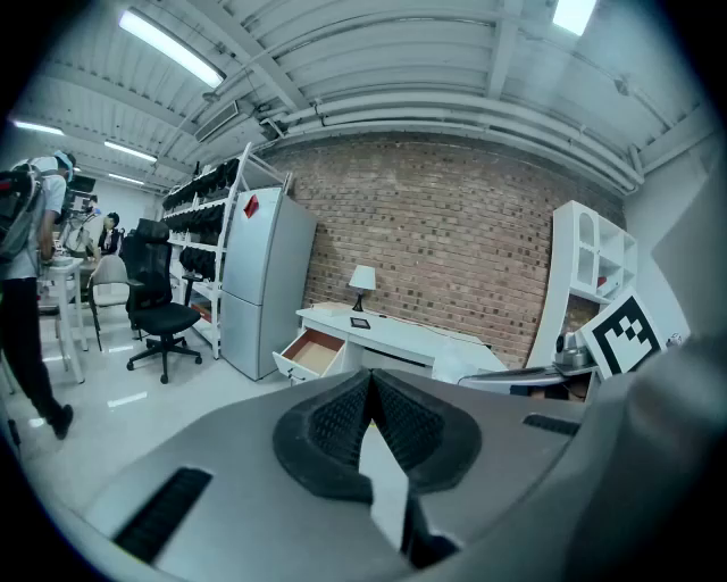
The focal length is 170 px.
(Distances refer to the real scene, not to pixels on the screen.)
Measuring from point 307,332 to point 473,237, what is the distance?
4.780ft

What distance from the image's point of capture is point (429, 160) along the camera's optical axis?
1.296 meters

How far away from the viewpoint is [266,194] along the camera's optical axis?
1.049 meters

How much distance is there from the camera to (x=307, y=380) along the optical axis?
79.1cm

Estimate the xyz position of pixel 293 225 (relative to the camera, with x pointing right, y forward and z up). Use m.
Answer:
(-0.579, 1.257, 0.510)

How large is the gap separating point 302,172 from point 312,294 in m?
1.402

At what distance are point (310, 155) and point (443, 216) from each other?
5.348ft

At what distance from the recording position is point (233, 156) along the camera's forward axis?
184.7 centimetres

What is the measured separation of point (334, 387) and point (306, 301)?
1.697 metres

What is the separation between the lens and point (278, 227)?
3.683 ft

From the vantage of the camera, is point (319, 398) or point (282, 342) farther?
point (282, 342)

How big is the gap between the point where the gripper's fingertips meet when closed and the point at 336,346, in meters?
1.021

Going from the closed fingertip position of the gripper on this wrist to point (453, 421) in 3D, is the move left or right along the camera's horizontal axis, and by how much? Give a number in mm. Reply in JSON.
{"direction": "right", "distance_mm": 25}

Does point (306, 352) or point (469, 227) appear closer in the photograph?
point (306, 352)

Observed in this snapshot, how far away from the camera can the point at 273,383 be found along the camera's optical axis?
1.248m

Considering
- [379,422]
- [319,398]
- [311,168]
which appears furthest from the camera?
[311,168]

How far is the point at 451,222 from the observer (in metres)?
1.281

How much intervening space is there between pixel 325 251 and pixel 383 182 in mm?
847

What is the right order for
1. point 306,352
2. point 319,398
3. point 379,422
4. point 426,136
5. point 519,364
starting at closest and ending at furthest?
point 319,398 < point 379,422 < point 306,352 < point 519,364 < point 426,136

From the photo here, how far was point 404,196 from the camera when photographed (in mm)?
1375

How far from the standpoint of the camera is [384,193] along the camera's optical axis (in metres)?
1.424

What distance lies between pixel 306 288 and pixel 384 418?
1696 millimetres

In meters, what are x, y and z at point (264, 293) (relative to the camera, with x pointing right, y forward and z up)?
(-0.745, 1.140, -0.031)

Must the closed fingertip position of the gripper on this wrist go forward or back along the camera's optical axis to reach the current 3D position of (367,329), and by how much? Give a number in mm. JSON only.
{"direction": "forward", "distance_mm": 858}

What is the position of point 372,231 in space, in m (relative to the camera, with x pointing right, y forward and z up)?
(0.048, 1.469, 0.516)

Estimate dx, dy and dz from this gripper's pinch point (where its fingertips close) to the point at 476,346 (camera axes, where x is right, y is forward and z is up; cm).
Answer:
(71.2, 87.4, -31.8)
